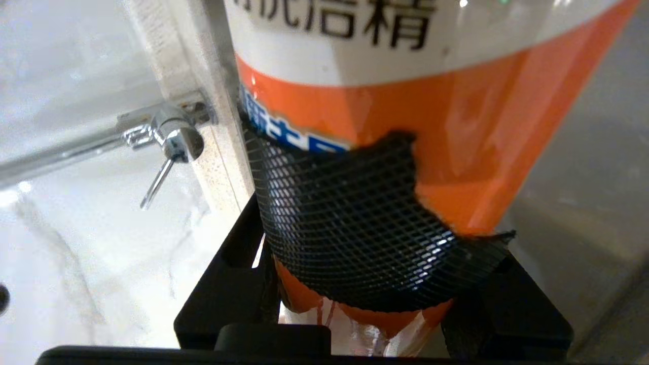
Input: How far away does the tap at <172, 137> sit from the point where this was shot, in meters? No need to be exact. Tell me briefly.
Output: The tap at <172, 137> sits 0.37 m from the camera.
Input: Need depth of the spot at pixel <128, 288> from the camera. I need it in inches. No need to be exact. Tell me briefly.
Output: Along the camera's viewing axis, the spot at pixel <128, 288> is 22 in out.
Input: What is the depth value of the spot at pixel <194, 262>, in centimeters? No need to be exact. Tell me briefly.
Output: The range from the camera to the spot at pixel <194, 262> is 62 cm.
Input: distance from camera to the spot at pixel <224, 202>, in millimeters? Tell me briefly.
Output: Looking through the camera, the spot at pixel <224, 202> is about 587 mm away.
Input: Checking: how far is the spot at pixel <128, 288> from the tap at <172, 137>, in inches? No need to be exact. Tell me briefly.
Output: distance from the spot at pixel <128, 288> to the tap at <172, 137> is roughly 14 in
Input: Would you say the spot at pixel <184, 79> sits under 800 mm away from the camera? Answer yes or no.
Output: yes
